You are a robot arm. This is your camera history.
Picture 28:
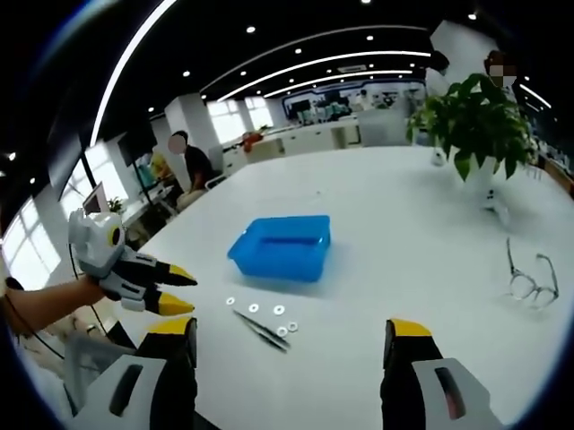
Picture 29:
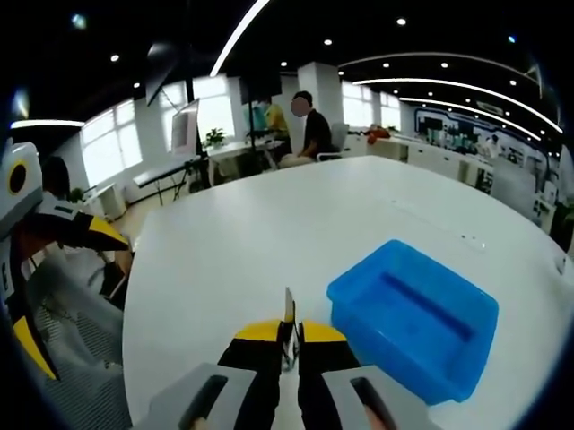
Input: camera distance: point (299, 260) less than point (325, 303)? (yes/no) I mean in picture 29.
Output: No.
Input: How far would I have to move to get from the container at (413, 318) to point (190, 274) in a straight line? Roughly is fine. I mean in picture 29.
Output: Around 12 in, point to point.
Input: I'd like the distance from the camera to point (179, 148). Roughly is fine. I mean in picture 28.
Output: Somewhere near 64 in.
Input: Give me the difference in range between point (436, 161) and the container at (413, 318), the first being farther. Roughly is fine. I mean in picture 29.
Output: Point (436, 161) is farther by 62 in.
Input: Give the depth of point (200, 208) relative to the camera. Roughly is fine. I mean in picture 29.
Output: I'd estimate 19 in.
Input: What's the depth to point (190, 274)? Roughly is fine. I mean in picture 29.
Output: Maybe 10 in.
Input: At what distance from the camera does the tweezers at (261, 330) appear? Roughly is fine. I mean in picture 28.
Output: That's 10 in.
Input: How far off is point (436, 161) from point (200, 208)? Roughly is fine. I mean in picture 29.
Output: Roughly 101 in.
